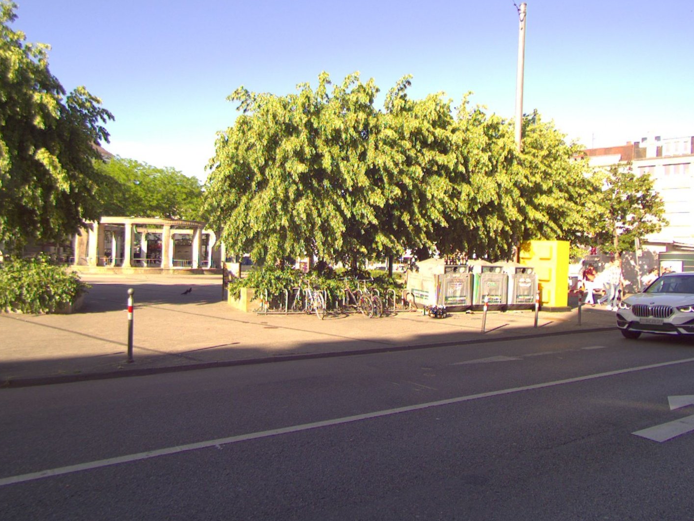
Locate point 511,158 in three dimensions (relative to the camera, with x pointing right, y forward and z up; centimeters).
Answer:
(580, 1758, 349)

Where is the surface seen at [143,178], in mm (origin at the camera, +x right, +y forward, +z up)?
(-25080, 57481, 9663)

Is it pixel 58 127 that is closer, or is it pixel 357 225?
pixel 58 127

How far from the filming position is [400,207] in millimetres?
15903

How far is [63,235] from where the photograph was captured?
11.8 meters

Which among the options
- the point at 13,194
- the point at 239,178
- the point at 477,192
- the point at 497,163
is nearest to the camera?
the point at 13,194

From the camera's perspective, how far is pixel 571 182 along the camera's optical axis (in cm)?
1928

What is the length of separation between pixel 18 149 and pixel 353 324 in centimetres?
899

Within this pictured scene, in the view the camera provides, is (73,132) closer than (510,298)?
Yes

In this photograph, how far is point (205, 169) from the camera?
1436cm

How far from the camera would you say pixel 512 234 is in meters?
18.4

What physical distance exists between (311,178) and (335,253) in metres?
2.22

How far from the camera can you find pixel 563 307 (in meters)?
17.6

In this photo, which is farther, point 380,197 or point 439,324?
point 380,197

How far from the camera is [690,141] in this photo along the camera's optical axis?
7041 centimetres

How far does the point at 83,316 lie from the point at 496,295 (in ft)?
40.2

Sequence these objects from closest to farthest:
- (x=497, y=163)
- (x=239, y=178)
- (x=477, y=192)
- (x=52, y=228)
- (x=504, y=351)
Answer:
(x=504, y=351), (x=52, y=228), (x=239, y=178), (x=477, y=192), (x=497, y=163)

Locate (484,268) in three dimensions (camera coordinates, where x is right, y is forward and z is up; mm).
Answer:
(4384, 15849, -242)

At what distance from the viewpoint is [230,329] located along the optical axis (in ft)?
31.9

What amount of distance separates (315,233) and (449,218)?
20.6 ft

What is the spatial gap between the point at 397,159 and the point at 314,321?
5.34 metres

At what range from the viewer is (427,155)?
15.4m

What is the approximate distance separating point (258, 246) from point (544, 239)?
33.9 feet
